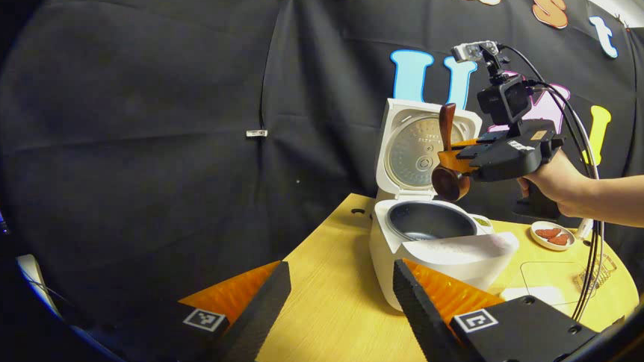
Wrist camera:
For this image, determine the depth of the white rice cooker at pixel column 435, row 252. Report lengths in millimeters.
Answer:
317mm
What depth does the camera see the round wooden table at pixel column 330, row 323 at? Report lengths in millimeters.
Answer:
353mm
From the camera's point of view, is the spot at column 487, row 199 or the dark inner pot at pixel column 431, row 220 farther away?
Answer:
the spot at column 487, row 199
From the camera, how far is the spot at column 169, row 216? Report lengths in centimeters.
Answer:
64.6cm
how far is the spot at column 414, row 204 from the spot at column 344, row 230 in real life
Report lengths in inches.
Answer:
9.3in
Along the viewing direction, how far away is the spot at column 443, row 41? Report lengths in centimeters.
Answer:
65.8cm
